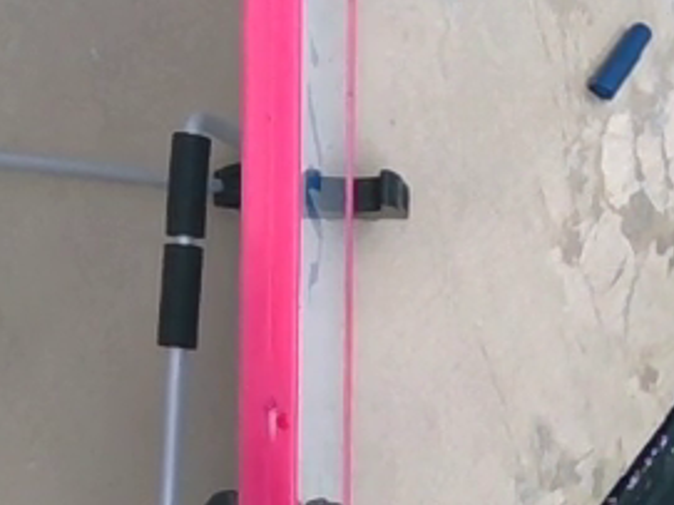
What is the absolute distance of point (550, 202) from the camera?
471 millimetres

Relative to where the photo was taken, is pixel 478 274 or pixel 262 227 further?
pixel 478 274

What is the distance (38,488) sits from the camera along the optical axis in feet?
1.128

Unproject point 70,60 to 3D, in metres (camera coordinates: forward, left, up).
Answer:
(0.355, 0.087, 0.062)

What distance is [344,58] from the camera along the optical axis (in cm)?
41.3

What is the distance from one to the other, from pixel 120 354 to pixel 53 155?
69 mm

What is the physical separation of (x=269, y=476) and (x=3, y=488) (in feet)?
0.838

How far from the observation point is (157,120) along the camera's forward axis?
37.1 cm

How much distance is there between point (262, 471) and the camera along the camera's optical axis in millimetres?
108

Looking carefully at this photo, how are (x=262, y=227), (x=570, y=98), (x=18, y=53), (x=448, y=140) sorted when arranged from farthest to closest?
1. (x=570, y=98)
2. (x=448, y=140)
3. (x=18, y=53)
4. (x=262, y=227)

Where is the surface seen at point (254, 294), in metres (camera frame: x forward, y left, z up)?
(0.110, 0.008, -0.004)

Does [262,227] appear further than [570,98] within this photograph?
No

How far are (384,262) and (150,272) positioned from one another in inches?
3.88

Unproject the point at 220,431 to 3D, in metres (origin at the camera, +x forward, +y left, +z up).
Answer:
(0.379, 0.042, -0.064)

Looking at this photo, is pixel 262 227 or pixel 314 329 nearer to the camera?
pixel 262 227

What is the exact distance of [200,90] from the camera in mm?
380

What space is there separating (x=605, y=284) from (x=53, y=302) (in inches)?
10.11

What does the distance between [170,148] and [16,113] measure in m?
0.054

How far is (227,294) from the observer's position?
38.3cm

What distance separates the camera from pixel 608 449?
48.9 centimetres

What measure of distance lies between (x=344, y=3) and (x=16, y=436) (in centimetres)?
20.0

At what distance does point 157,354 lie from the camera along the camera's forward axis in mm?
368

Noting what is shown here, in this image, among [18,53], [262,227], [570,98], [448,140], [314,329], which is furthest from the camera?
[570,98]
